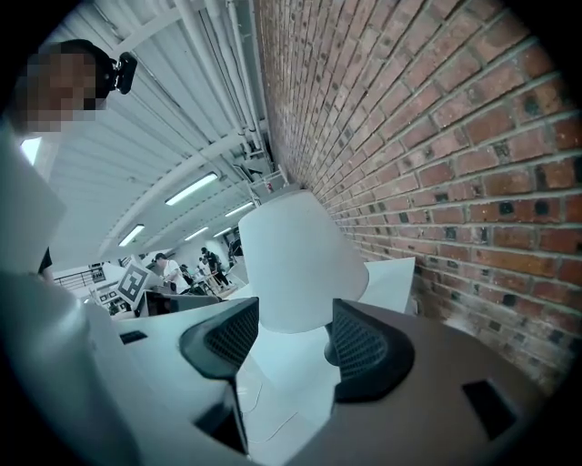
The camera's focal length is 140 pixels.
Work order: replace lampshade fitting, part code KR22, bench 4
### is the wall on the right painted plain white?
No, it's bare brick.

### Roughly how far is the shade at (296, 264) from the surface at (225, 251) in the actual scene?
About 464.9cm

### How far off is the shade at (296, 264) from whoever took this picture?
About 16.7cm

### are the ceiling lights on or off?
The ceiling lights are on.

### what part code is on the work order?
The part code is KR22.

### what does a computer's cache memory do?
It keeps frequently used data close to the processor so it can be fetched faster.

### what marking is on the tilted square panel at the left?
It has a blocky black-and-white marker pattern.

